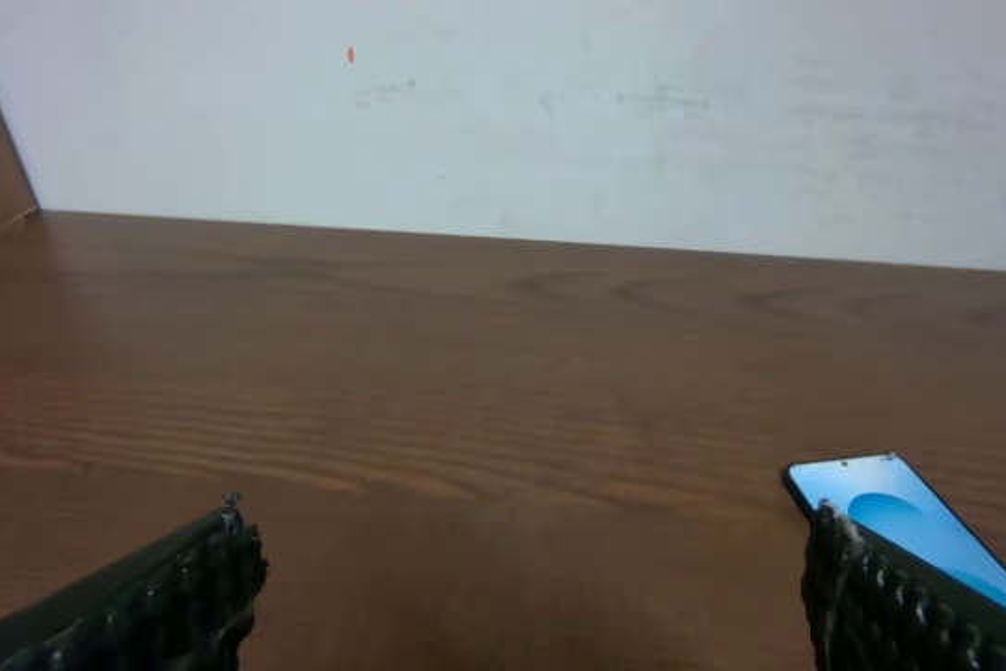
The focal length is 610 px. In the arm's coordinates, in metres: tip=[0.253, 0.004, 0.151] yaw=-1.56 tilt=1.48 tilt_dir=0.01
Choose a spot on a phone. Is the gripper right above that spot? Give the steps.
Phone: pixel (872, 485)
Going straight down, the gripper lands: below the image
Error right in the image: about 0.186 m
Error up in the image: about 0.173 m
Image right, in the arm's axes = (cos(yaw), sin(yaw)) = (cos(-1.56), sin(-1.56)) = (0.011, -1.000)
Image up, in the arm's axes = (-sin(yaw), cos(yaw)) = (1.000, 0.011)
Move = error right * image right + error up * image up = 0.186 * (0.011, -1.000) + 0.173 * (1.000, 0.011) = (0.175, -0.184) m
Goal = tip + move = (0.253, 0.004) + (0.175, -0.184) = (0.428, -0.180) m
Length of the move = sqrt(0.175^2 + (-0.184)^2) = 0.254 m
Lined up (within 0.02 m)? 0.254 >= 0.02, so no
